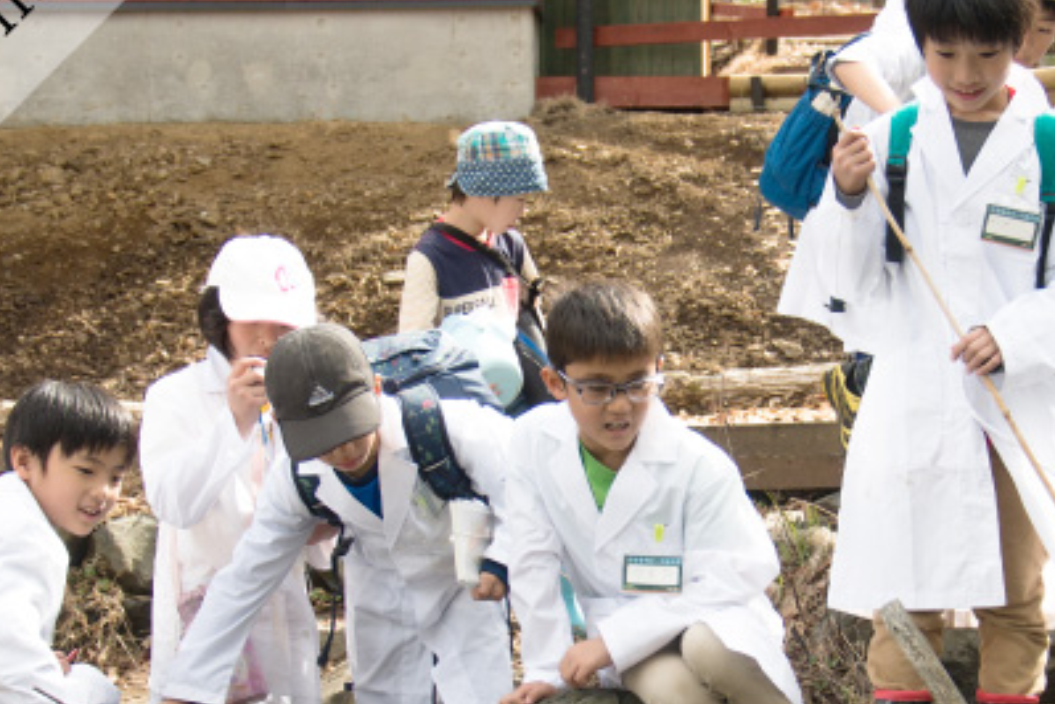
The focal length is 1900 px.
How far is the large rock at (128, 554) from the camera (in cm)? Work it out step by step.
Edge pixels: (133, 513), (133, 594)
Physical size ≈ 27.8 cm
Apparent size = 594 - 513 = 81 px
Distance = focal length × physical size / apparent size = 1900 × 27.8 / 81 = 652.1 cm
